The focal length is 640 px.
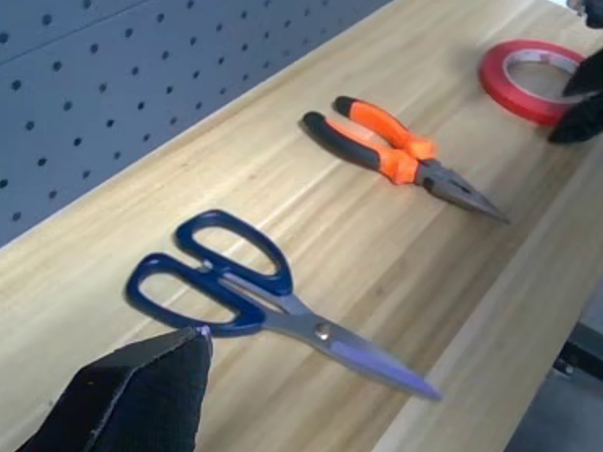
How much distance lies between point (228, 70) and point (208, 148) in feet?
0.195

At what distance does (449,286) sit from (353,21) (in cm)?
29.1

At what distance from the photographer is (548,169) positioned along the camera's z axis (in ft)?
1.475

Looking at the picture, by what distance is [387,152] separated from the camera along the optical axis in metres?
0.433

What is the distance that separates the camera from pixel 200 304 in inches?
13.96

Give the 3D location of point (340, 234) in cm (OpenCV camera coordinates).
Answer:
(2.4, 0.6, 39.6)

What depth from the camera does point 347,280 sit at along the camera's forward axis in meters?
0.371

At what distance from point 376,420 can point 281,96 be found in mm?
268

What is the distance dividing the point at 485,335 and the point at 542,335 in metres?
0.034

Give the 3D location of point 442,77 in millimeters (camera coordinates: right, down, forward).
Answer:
(114, -120, 524)

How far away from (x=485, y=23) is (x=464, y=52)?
0.061 metres

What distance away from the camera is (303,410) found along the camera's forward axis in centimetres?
31.1

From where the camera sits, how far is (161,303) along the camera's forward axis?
0.355m

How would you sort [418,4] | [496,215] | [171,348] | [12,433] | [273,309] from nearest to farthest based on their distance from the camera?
[171,348], [12,433], [273,309], [496,215], [418,4]

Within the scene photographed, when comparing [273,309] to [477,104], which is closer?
[273,309]

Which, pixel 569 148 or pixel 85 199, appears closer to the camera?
pixel 85 199

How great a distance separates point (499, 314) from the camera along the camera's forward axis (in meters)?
0.357

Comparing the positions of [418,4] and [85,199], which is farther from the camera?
[418,4]

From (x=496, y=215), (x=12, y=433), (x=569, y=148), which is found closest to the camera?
(x=12, y=433)

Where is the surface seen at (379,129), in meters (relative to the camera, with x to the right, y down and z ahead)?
(0.055, -0.067, 0.456)

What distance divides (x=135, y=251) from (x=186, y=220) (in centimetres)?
3.7

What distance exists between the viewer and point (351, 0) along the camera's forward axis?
1.809 feet

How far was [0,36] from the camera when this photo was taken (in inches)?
12.68
